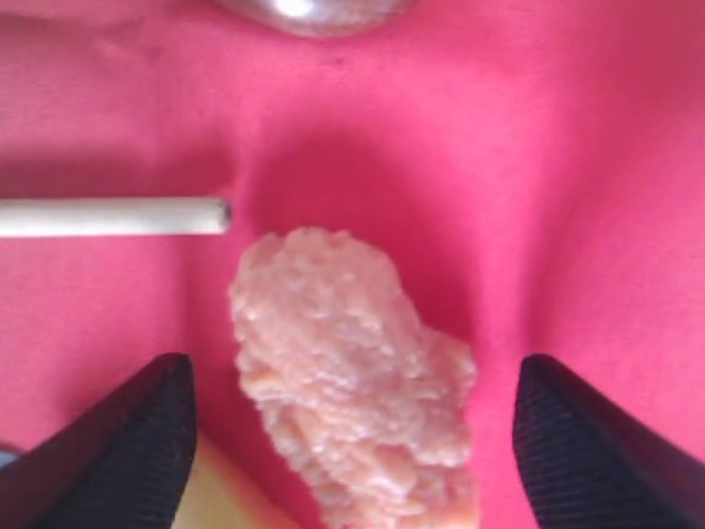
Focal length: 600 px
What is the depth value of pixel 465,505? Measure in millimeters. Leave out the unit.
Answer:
124
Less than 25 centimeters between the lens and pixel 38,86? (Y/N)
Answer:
Y
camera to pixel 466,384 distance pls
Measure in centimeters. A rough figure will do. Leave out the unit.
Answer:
13
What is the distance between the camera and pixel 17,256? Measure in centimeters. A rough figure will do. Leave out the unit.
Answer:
12
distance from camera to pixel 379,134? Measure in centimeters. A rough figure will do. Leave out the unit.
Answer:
12
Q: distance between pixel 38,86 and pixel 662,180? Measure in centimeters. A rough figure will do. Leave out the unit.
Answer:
12
